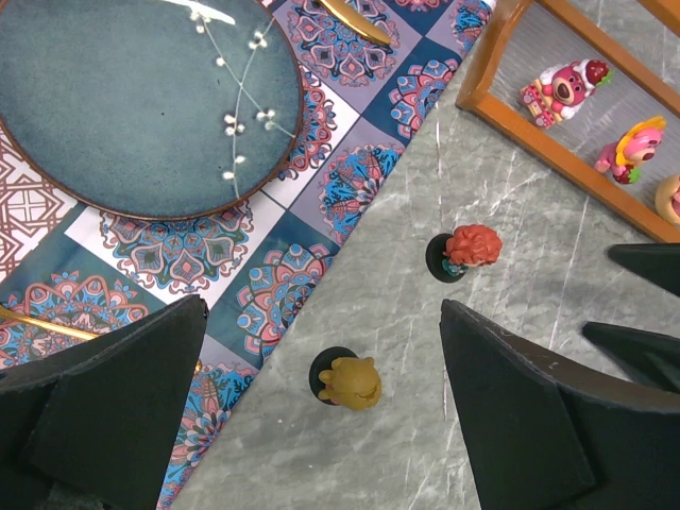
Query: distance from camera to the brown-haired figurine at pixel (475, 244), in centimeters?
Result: About 34.2cm.
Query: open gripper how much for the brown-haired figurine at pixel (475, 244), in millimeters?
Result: About 33mm.
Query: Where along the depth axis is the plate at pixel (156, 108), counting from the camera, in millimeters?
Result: About 315mm.
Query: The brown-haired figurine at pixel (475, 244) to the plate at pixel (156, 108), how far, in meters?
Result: About 0.273m.
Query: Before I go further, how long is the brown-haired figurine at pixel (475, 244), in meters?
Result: About 0.069m.
